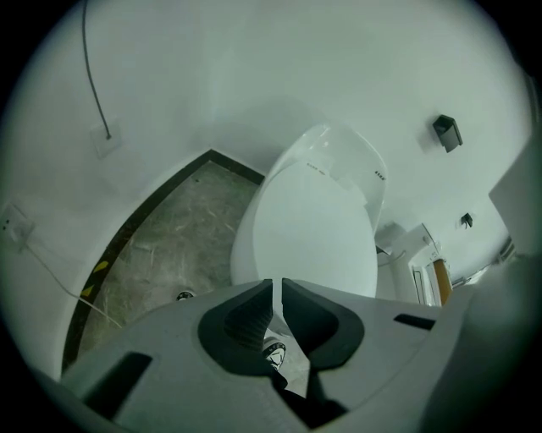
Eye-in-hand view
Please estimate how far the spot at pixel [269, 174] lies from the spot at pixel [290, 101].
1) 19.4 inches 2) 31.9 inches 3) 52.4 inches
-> 1
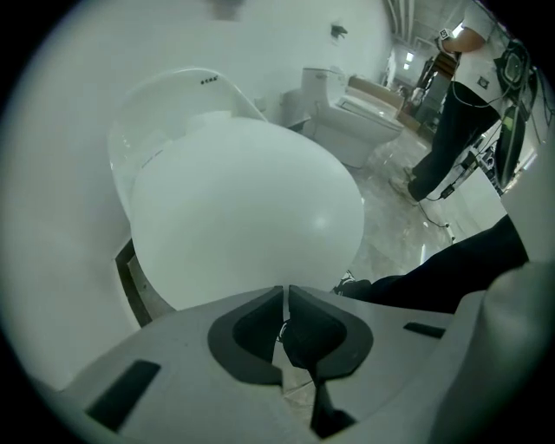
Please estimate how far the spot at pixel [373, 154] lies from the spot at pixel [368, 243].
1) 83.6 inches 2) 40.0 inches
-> 2
